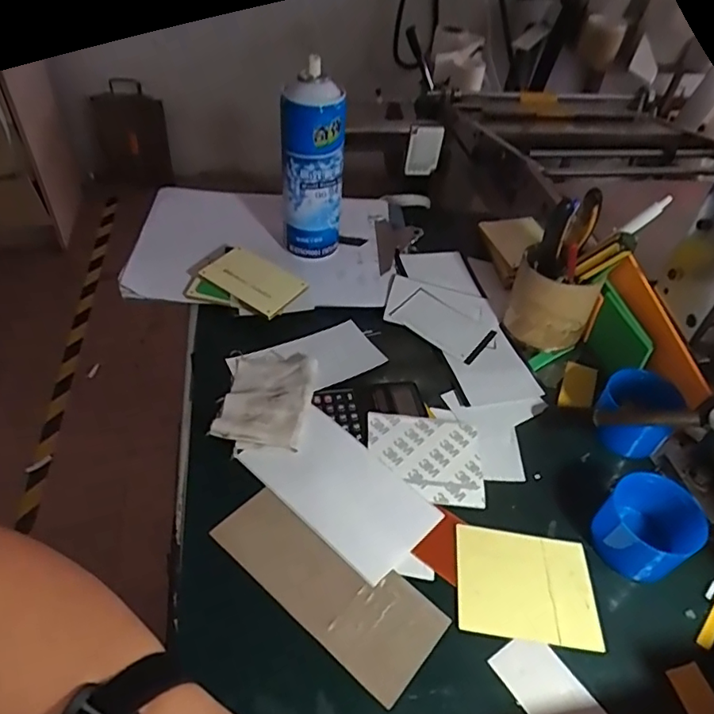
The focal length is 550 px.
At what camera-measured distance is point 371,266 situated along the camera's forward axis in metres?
0.624

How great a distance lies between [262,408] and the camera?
1.566 ft

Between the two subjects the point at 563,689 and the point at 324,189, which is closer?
the point at 563,689

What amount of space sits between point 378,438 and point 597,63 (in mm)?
1834

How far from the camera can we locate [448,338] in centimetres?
56.8

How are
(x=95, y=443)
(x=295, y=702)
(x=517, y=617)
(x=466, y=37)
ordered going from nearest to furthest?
1. (x=295, y=702)
2. (x=517, y=617)
3. (x=95, y=443)
4. (x=466, y=37)

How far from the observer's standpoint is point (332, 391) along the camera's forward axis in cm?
50.3

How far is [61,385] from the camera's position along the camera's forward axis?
1562mm

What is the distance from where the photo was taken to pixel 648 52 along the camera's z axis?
1672 millimetres

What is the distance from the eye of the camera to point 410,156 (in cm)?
67.5

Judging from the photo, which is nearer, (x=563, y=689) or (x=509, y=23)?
(x=563, y=689)

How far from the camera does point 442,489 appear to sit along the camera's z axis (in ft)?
1.471

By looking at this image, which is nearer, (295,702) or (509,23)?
(295,702)

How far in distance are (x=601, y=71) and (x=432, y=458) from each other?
6.048 ft

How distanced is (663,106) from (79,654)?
8.980ft

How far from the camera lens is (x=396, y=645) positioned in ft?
1.207

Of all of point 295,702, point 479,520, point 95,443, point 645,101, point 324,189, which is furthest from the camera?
point 95,443

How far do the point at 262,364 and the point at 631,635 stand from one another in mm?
369

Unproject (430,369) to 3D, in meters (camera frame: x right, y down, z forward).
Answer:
(0.072, 0.012, 0.538)

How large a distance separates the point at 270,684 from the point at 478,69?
5.599 feet

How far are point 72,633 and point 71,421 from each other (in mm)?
1387

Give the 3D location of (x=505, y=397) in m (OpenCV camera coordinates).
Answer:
(0.140, 0.038, 0.518)

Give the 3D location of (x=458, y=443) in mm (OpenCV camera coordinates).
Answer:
(87, 75, 475)
